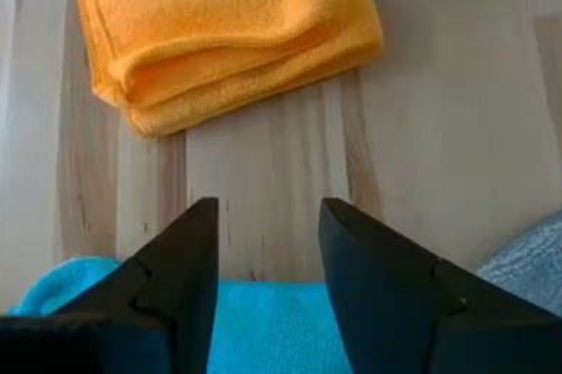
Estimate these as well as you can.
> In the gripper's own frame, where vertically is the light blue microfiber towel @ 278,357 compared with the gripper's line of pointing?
3.5 in down
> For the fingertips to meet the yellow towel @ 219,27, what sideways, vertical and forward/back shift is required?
0.7 in to the left, 1.0 in up and 6.1 in forward
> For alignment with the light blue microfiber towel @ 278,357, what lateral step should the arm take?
0.3 in to the right
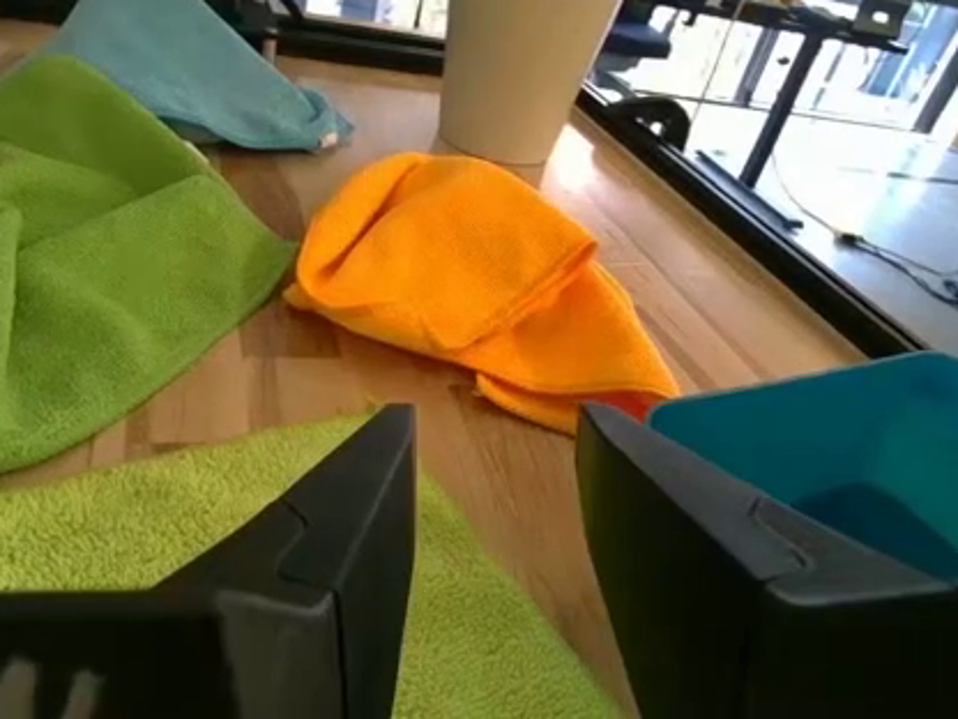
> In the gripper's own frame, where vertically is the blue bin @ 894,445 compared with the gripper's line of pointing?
4.6 in down
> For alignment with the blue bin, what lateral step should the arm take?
7.7 in to the right
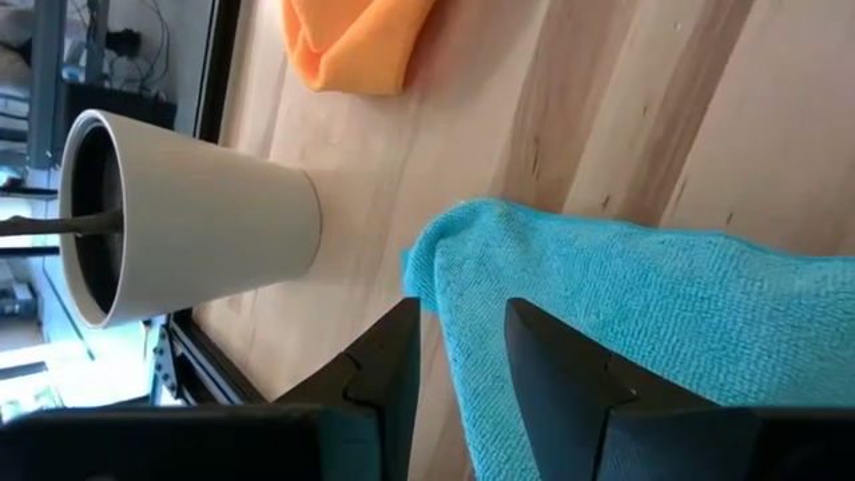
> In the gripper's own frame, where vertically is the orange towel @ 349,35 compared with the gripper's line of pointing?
3.3 in up
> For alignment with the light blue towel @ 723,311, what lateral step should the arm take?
3.2 in to the right
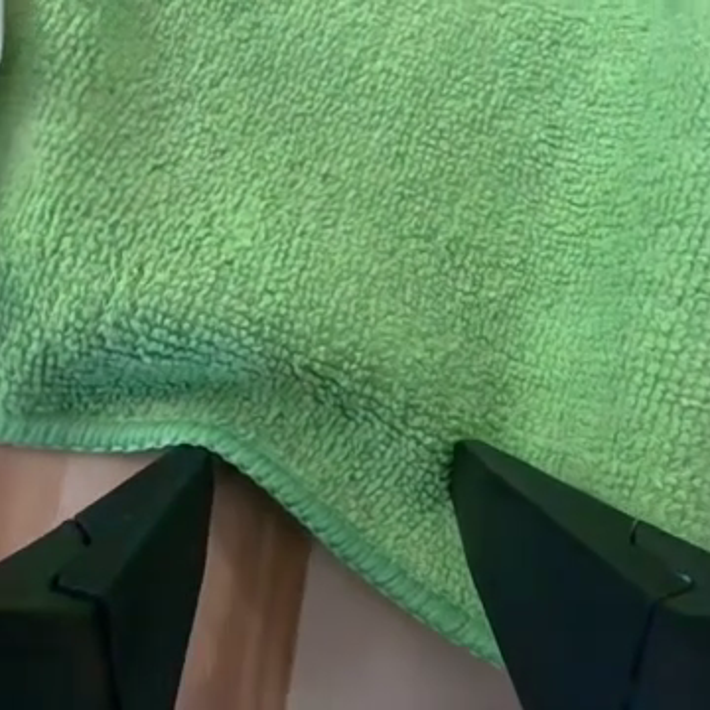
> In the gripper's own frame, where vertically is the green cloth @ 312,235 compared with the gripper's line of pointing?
1.5 in up
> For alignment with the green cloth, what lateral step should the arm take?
0.2 in to the left
